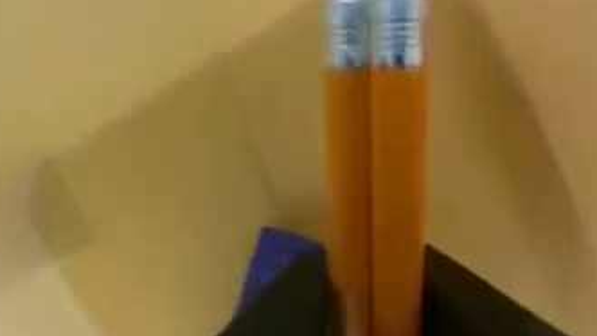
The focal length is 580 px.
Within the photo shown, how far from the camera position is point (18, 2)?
11.6 cm

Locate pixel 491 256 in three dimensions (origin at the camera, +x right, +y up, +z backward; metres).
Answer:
(0.037, -0.017, -0.110)

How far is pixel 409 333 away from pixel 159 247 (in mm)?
59

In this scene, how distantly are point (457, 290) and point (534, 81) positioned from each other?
0.138 feet

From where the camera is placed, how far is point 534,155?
4.14 inches

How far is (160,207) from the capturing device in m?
0.121

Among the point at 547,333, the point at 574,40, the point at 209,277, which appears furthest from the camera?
the point at 209,277

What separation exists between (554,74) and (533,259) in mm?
34

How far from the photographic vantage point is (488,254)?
0.362ft

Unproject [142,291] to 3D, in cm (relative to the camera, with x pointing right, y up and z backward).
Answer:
(-3.4, -2.7, -12.6)

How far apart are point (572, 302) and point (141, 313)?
0.290ft

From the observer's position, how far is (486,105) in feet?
0.343

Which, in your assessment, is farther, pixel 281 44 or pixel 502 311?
pixel 281 44

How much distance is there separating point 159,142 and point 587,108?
0.080 m

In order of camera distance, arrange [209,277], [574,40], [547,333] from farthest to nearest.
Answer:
[209,277]
[574,40]
[547,333]

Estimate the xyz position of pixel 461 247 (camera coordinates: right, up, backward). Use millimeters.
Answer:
(31, -15, -111)

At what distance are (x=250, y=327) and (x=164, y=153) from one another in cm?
5.6

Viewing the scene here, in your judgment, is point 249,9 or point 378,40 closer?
point 378,40

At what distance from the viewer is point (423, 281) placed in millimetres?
90

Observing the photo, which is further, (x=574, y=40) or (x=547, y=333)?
(x=574, y=40)

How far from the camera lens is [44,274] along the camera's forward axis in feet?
0.425

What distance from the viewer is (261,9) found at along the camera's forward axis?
0.108 metres

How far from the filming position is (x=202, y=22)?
11.1 centimetres
